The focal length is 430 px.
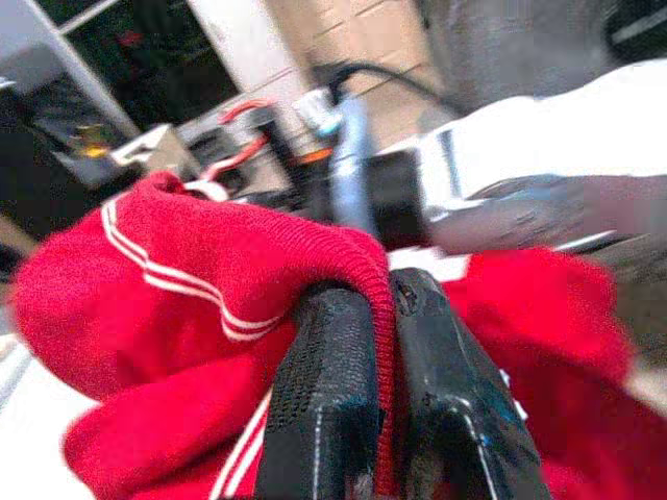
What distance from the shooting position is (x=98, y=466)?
0.427 ft

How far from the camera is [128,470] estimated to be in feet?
0.412

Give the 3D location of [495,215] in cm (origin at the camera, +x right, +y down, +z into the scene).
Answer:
(6.5, -1.4, 17.0)

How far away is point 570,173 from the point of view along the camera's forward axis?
0.497 ft

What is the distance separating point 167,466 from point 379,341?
0.290 feet

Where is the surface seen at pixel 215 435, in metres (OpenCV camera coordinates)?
(-0.034, 0.054, 0.121)

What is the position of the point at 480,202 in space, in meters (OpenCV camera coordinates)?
(0.058, -0.019, 0.167)

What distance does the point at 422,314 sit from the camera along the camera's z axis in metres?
0.071

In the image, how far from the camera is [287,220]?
3.68 inches

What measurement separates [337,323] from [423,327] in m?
0.014

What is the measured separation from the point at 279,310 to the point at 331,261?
23 mm

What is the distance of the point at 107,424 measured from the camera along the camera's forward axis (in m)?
0.132

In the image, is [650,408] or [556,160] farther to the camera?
[650,408]

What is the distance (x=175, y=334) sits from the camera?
138mm

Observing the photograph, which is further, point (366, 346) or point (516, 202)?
point (516, 202)

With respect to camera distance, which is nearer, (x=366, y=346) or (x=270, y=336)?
(x=366, y=346)

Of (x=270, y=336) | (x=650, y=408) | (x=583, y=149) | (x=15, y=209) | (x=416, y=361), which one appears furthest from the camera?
(x=15, y=209)

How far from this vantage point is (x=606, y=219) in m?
0.166

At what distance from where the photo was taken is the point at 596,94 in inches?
6.44

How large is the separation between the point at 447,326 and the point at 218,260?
6.2cm

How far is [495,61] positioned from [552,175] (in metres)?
0.551

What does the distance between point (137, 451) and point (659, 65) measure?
0.231 m

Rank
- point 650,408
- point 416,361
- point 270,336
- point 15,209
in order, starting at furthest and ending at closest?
point 15,209 > point 650,408 > point 270,336 > point 416,361
